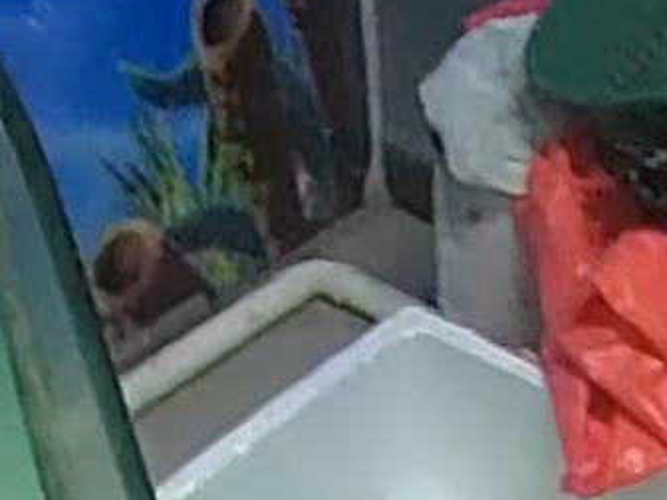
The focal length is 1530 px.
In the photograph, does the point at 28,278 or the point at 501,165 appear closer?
the point at 28,278

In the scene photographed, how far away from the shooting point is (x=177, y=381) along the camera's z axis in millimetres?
2255

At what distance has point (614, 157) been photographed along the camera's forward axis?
1522 mm

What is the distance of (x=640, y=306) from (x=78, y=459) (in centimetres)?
97.8

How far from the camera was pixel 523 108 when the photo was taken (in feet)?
6.112

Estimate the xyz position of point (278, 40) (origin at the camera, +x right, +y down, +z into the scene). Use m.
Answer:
(-0.092, -0.350, 2.558)

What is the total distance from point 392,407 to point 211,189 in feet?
2.933

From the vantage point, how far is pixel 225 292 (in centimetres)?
250.0

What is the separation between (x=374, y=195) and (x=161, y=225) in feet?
1.716

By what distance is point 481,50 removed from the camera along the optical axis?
1998 mm

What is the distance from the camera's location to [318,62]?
2.668 m

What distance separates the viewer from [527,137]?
1.815 metres

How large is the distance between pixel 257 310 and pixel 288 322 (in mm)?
61

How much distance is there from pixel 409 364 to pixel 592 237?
9.02 inches

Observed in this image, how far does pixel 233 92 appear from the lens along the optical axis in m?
2.459

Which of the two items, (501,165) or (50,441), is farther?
(501,165)

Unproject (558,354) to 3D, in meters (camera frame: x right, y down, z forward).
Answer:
(0.217, 0.100, 1.495)

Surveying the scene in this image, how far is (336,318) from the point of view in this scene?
2427mm

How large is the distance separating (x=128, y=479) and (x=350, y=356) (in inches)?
41.67

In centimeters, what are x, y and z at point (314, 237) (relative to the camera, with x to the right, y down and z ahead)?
(-3.4, -2.3, 268.7)

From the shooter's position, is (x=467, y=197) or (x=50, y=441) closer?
(x=50, y=441)
